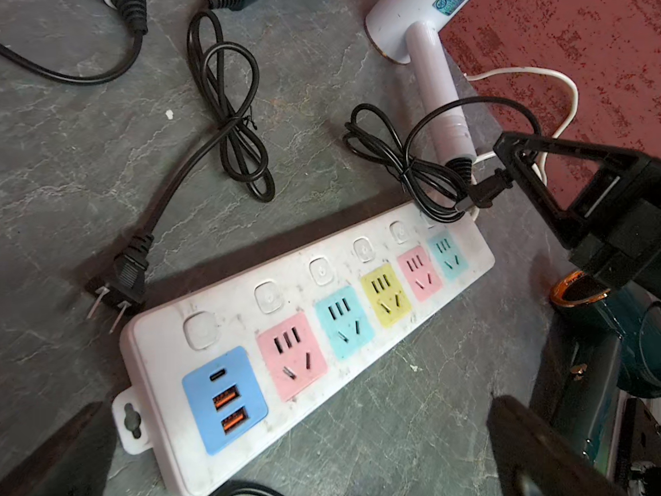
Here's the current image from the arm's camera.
To keep the long white pastel-socket power strip at (237, 358) from colliding with the black plug at (115, 289), which sideways direction in the image should it not be moved, left or right?
A: left
B: right
=> A: left
If this photo were rotated 180 degrees, would the black plug at (115, 289) end up left of centre?
A: no
B: yes
=> A: no
